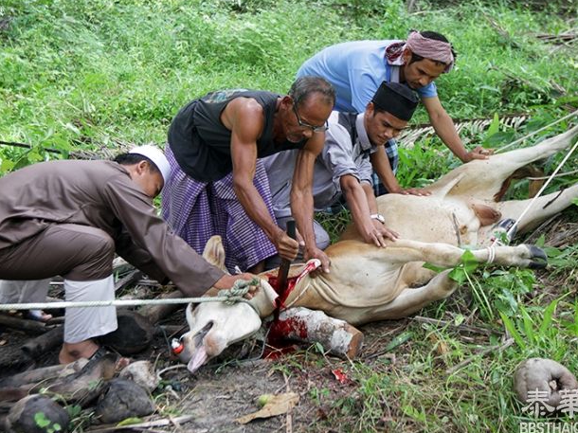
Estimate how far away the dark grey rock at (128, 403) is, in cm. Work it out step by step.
Endpoints: (95, 409), (154, 409)
Actual size ≈ 24.5 cm
Size in pixels = 154 − 95 = 59 px
Focal length ≈ 660 px
Depth = focal length × actual size ÷ size in pixels = 660 × 24.5 ÷ 59 = 274.1 cm
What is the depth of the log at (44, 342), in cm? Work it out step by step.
Endpoints: (22, 351), (63, 331)
Actual size ≈ 22.5 cm
Size in pixels = √((63 − 22)² + (351 − 331)²) = 46 px
Depth = focal length × actual size ÷ size in pixels = 660 × 22.5 ÷ 46 = 322.8 cm
